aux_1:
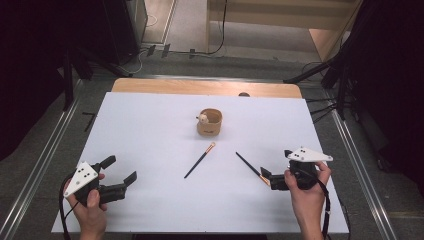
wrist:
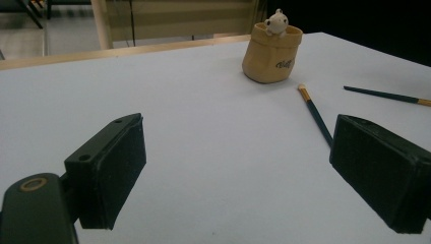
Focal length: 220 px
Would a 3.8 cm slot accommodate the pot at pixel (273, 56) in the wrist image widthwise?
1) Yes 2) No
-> 2) No
